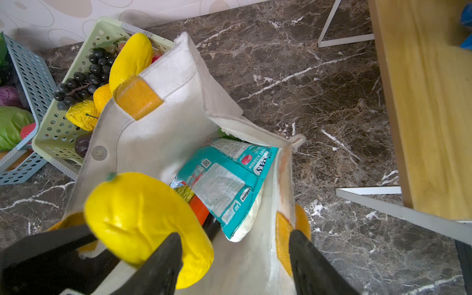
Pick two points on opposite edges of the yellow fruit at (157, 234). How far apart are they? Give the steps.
Physical size ≈ 9.3 cm
Edge pixels: (100, 183), (203, 275)
Size in the image = √((203 - 100)² + (275 - 183)²) = 138 px
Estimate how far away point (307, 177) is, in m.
0.320
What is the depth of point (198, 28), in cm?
40.5
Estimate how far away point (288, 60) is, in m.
0.357
